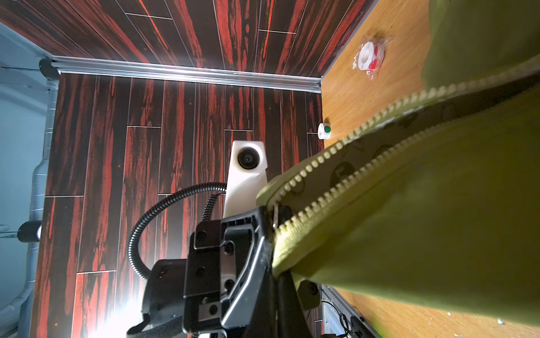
Input: Is distance camera to the point at <59, 272> smaller than 10 inches? Answer yes or no.
Output: no
Input: Tell me the distance between the camera and the point at <302, 302>.
Output: about 4.9 inches
Input: How much farther off is the point at <169, 190> than the point at <496, 41>?
Output: about 19.2 inches
Input: Which object lies further away from the lens, the point at <135, 28> or the point at <67, 255>?
Output: the point at <67, 255>
Input: What's the spatial distance between the point at <169, 190> and the point at <59, 272>?
Output: about 15.3 inches
Input: Say how far the point at <92, 106> is from the point at <135, 28>.
Output: about 13.2 inches
Input: 40 inches: is the point at <92, 106> farther than that from the camera? Answer yes or no.
Output: no
Input: distance the point at <302, 302> and the point at <496, 41>
Output: about 11.5 inches
